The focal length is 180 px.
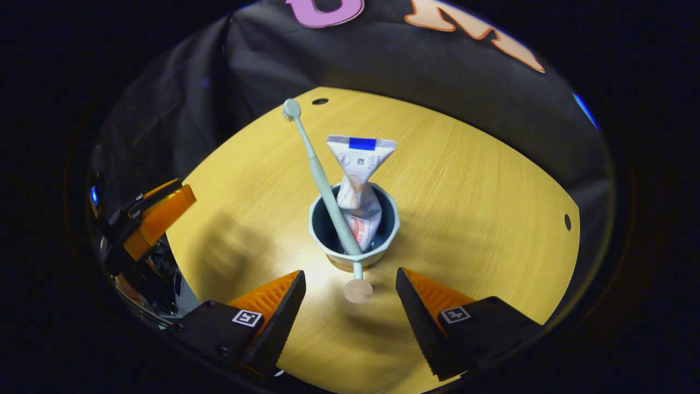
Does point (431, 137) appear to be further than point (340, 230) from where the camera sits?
Yes

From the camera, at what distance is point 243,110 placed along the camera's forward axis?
0.62 meters

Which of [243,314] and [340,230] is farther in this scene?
[340,230]

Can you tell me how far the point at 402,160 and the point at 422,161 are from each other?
1.51 inches

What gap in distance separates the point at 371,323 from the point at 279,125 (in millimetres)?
507

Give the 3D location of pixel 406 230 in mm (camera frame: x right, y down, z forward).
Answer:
(76, 42, 227)

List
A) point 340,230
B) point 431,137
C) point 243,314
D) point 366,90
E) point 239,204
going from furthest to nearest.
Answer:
1. point 366,90
2. point 431,137
3. point 239,204
4. point 340,230
5. point 243,314

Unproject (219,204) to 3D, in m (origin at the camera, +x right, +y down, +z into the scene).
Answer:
(-0.254, 0.003, 0.274)

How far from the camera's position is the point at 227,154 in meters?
0.35

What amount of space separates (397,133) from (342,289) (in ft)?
1.12

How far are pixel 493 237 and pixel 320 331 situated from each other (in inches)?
11.45

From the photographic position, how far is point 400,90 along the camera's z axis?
0.42 meters

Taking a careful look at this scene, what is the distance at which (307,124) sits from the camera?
381mm

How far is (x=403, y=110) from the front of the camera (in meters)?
0.40

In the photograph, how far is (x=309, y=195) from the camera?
0.887 feet

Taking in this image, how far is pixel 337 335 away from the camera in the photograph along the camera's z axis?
0.16 meters

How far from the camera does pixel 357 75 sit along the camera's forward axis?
43.5 cm

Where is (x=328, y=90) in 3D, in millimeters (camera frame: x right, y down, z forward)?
(-78, -463, 515)

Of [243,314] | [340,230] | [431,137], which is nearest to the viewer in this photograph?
[243,314]

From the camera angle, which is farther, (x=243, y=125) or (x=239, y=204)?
(x=243, y=125)

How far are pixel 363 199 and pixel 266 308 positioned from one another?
10.6 cm

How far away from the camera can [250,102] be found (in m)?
0.61

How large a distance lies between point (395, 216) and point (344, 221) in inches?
1.52
